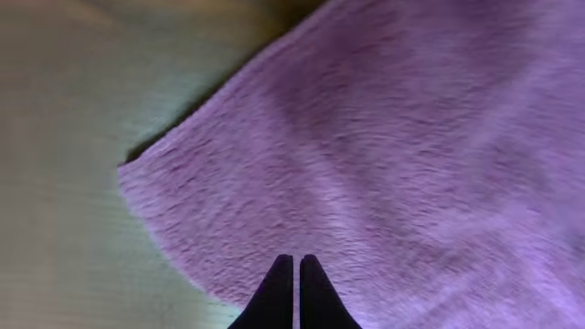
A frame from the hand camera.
Say the depth of point x=214, y=315. No need to be exact.
Answer:
about 0.17 m
Which would the camera see as farther away: point x=478, y=266 or point x=262, y=58?
Answer:
point x=478, y=266
How far does the camera sit from point x=373, y=229? No need to be exact.
Answer:
about 0.15 m
does the camera sit more than 0.07 m from point x=428, y=275
Return a boolean.
Answer:
true
Estimate the distance from the camera to point x=555, y=111. No need to be exact.
Answer:
about 0.13 m
Depth to point x=419, y=168, please. No need to be exact.
Answer:
about 0.14 m
how far between point x=373, y=229 and point x=555, y=111
No need to be exact.
Answer:
about 0.10 m
